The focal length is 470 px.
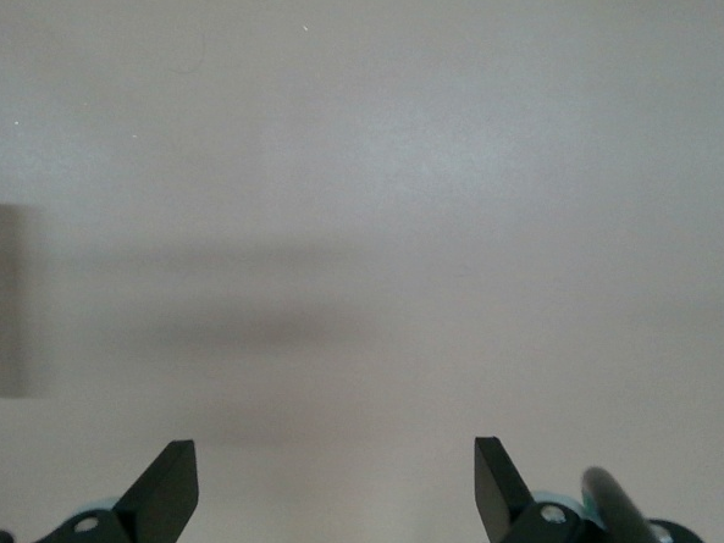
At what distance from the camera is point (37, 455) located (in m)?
0.639

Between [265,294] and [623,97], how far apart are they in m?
0.501

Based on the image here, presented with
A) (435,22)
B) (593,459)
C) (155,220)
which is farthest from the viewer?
(593,459)

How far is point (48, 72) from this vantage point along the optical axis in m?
0.559

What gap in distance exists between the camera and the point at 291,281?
60.0 cm

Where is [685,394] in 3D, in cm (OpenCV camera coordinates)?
(43.6, 16.6, 62.5)

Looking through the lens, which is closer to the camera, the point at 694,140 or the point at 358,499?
the point at 694,140

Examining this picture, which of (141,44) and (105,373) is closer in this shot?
(141,44)

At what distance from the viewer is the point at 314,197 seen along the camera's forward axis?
58.2cm

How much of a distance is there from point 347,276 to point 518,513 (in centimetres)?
49.3

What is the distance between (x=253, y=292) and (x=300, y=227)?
103mm

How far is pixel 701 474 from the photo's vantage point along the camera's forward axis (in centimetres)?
64.4

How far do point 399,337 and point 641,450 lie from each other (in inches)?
14.69

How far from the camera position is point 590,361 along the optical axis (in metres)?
0.617

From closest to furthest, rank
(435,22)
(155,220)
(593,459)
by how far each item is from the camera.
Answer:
(435,22)
(155,220)
(593,459)

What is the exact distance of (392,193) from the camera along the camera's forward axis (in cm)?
58.2

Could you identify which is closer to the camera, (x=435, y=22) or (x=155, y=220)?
(x=435, y=22)

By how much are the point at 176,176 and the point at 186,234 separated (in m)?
0.072

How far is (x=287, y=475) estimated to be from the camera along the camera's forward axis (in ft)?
2.113

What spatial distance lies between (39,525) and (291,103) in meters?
0.670

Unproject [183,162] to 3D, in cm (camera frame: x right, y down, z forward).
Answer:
(-21.7, -13.2, 57.6)

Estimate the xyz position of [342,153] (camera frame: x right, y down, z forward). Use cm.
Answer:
(-2.4, -14.3, 57.4)

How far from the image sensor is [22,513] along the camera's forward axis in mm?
653
